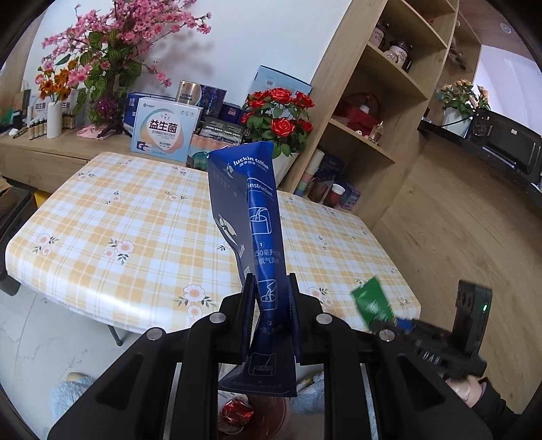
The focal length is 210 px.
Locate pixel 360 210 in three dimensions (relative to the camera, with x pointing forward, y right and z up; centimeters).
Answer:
(101.7, 47.6, 7.8)

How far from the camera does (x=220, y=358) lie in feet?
0.210

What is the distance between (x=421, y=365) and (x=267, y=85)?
1.045 meters

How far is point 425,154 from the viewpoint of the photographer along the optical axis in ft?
2.509

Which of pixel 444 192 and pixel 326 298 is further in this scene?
pixel 444 192

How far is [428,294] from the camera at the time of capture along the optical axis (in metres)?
0.640

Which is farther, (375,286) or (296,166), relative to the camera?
(296,166)

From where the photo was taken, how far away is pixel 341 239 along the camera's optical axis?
28.47 inches

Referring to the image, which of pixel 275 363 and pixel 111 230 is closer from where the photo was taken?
pixel 275 363

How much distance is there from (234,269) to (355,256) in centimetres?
43.7

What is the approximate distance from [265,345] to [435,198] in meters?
0.972

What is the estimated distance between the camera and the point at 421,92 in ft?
1.988

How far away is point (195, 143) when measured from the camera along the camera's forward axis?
27.22 inches

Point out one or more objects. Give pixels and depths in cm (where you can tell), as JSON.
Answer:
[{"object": "dark red bin", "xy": [268, 416]}, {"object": "blue Luckin Coffee pouch", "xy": [252, 217], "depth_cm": 10.1}, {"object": "wooden shelves", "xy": [379, 112], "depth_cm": 92.6}, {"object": "red foil wrapper", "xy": [238, 412]}]

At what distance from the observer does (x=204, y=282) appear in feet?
1.214

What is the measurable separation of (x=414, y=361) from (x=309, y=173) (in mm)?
860

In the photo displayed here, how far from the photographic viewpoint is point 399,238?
2.840 ft

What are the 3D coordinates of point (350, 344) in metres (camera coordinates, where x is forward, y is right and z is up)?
(0.060, 0.028, -0.042)
